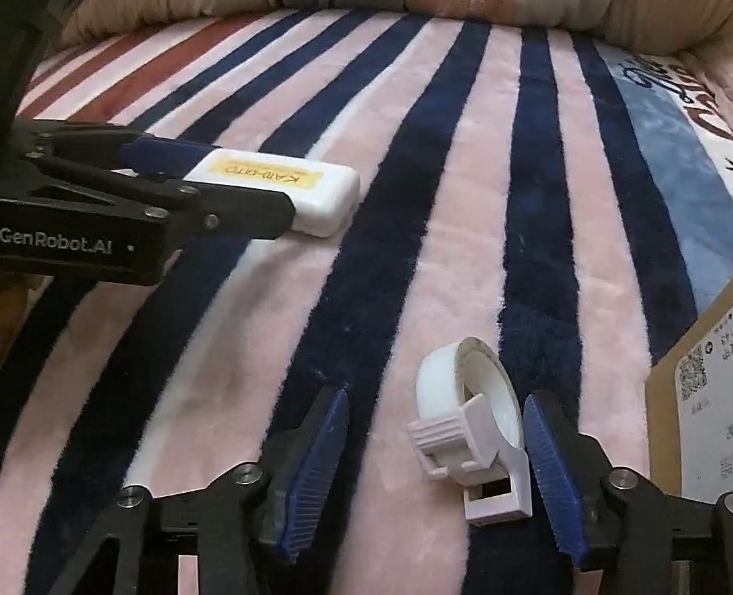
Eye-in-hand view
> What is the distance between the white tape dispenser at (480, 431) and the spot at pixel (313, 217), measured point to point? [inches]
Between the white tape dispenser at (480, 431) and the spot at pixel (313, 217), the distance is 4.3 inches.
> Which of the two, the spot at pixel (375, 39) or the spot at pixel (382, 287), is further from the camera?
Checking the spot at pixel (375, 39) against the spot at pixel (382, 287), the farther from the camera turns out to be the spot at pixel (375, 39).
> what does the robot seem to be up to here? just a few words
picking up small items
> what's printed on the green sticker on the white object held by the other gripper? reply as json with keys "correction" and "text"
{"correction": "the sticker is yellow, not green", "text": "KATO-DITO"}
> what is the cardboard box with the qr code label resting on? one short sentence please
it's resting on the striped blanket.
